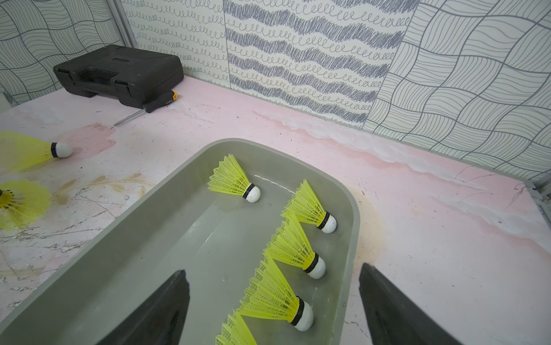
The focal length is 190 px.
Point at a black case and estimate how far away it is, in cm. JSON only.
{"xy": [133, 74], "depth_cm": 45.6}
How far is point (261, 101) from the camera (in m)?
0.545
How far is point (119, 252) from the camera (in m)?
0.231
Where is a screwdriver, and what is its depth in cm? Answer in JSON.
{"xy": [167, 97], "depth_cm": 48.9}
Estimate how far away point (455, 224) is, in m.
0.325
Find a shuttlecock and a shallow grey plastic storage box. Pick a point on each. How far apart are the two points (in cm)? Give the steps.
Shuttlecock: pixel (305, 205), depth ≈ 27.3 cm
Shallow grey plastic storage box: pixel (190, 228), depth ≈ 28.6 cm
Difference across the image ≈ 17.2 cm
Depth difference = 28.6 − 27.3 = 1.3 cm
Distance = √(difference across the image² + depth difference²) = √(17.2² + 1.3²) = 17.2 cm
